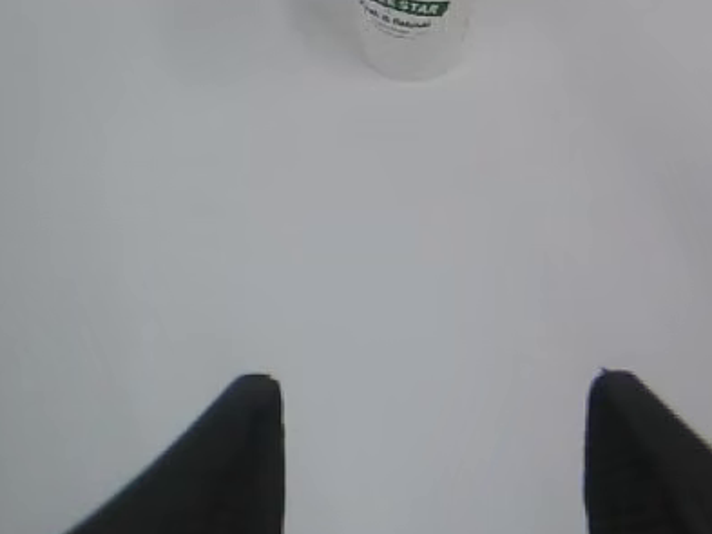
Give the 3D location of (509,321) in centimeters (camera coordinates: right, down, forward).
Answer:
(6.0, 2.1, 34.4)

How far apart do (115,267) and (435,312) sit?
0.418 feet

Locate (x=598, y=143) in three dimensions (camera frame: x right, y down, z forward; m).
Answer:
(0.111, -0.056, 0.396)

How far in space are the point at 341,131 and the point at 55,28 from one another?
0.151 m

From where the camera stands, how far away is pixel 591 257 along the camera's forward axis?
1.184ft

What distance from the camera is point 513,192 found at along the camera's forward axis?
380 mm

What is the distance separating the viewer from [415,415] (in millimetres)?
322

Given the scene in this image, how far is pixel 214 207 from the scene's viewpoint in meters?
0.376

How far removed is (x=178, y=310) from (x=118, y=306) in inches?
0.89

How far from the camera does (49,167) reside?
15.26 inches

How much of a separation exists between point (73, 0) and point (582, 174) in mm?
262

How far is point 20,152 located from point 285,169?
0.369 ft

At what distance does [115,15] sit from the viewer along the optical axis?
439 mm

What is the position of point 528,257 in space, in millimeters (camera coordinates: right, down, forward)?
(71, -4, 361)

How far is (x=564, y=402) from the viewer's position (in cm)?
32.4

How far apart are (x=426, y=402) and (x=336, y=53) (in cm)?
18.6

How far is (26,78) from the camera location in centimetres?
41.6

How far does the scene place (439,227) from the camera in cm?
37.0
